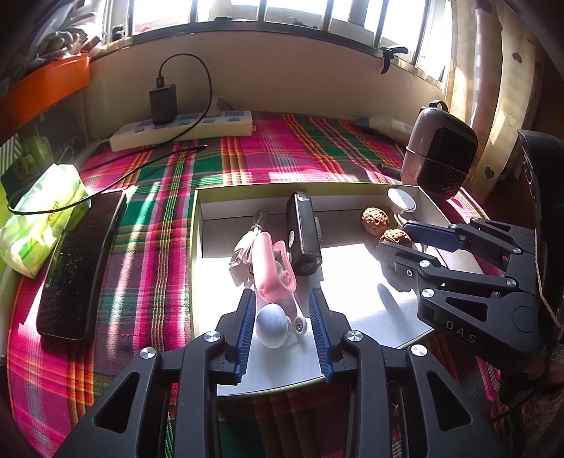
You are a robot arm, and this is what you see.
**Question:** I need the actual distance from the white tray @ (204, 246) to the surface at (300, 113), not the on-screen one.
**Answer:** Roughly 42.3 cm.

**Question:** Say how far the surface at (221, 138) is from the surface at (231, 76).
**Answer:** Around 18.4 cm.

**Question:** What's the front-to-back distance from the surface at (241, 423) to the surface at (236, 165), relative to the camera?
**Answer:** Just about 16.4 cm.

**Question:** Tell me whether the surface at (230, 359) is closer to the camera than the white tray @ (204, 246).
**Answer:** Yes

**Question:** Say which is nearer to the lens: the surface at (231, 76) or the surface at (300, 113).
**Answer:** I'd say the surface at (231, 76).

**Question:** The surface at (212, 127) is how far from the camera?
**Answer:** The depth is 29.7 cm.

**Question:** camera to the surface at (221, 138) distance pls
**Answer:** I'd estimate 30.6 cm.

**Question:** How much distance lies between the surface at (230, 359) and the surface at (236, 165), point to point?
**Answer:** I get 23.1 cm.

